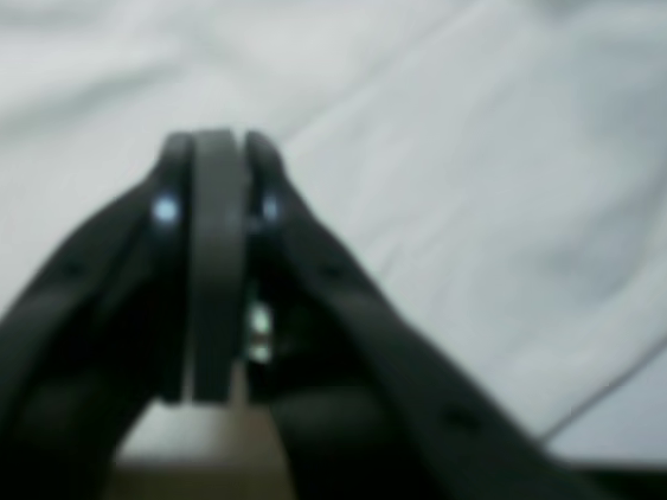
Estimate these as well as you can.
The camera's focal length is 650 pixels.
**Is the surface at <658, 350> nearer the camera than the surface at <314, 383> is?**
no

**What's the distance between the surface at <658, 350> and the surface at <247, 29>? Tell me briefly.**
Measured point to point, the surface at <658, 350> and the surface at <247, 29> are 0.129 metres apart.

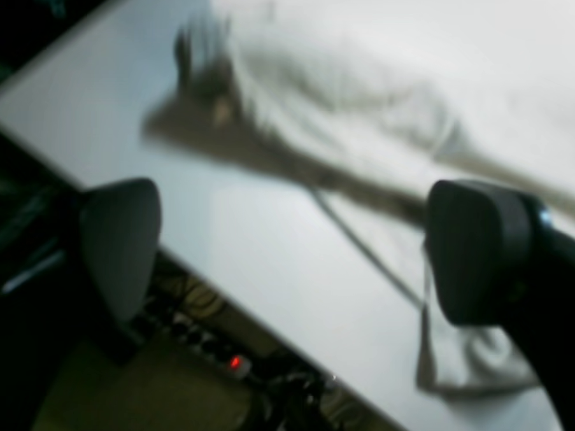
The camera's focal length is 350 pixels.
**Is the surface at <319, 115> nearer the camera than the surface at <535, 102> is?**
yes

**What's the distance between the surface at <309, 326> and the surface at <258, 233>? Tell me briefly.**
Measured point to point, the surface at <309, 326> and the surface at <258, 233> are 0.075 metres apart.

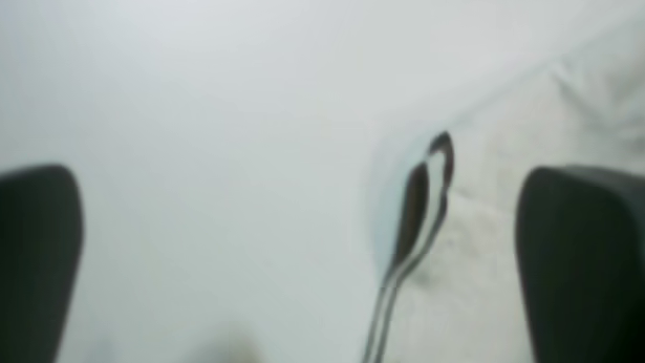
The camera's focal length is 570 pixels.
**Is the surface at <19, 347> nearer the camera than the surface at <350, 75> is?**
yes

**What's the distance between the surface at <19, 347> and the surface at <435, 4>? Tell me briefly.**
Measured point to point, the surface at <19, 347> and the surface at <435, 4> are 0.199 metres apart.

